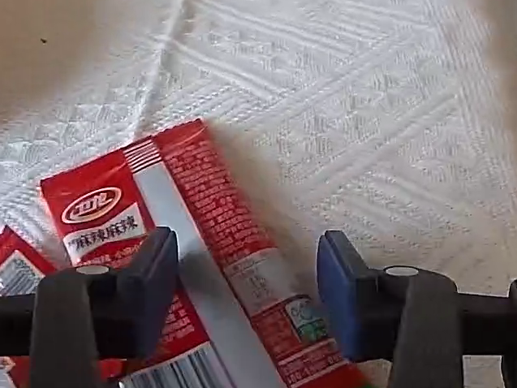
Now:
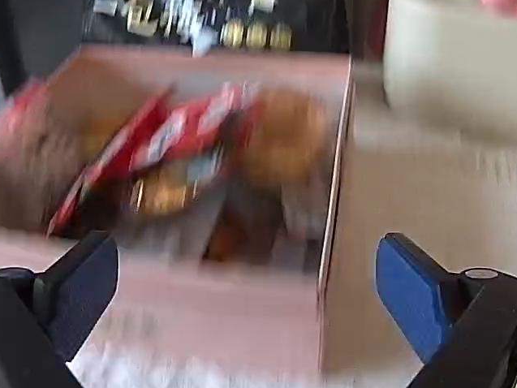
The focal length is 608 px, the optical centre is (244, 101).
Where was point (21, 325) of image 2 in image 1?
on the gripper
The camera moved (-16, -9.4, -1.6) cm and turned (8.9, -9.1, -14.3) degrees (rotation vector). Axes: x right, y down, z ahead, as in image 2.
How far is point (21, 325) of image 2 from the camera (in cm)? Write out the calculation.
Same point in image 1: it moves with the camera, so can't triangulate
Depth: about 7.6 cm
